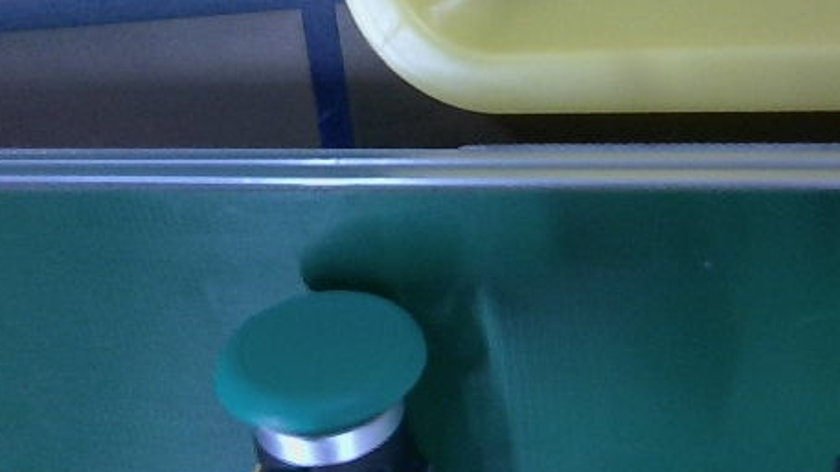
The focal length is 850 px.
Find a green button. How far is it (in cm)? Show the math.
Pixel: (320, 362)
Endpoints: (219, 363), (423, 363)
Apparent span = 423 - 219 = 204 px
True span ≈ 3.9 cm
Depth = focal length × true span / apparent span = 850 × 3.9 / 204 = 16.2 cm
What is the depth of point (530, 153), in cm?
17.6
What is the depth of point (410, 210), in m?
0.164
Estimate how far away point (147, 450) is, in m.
0.198
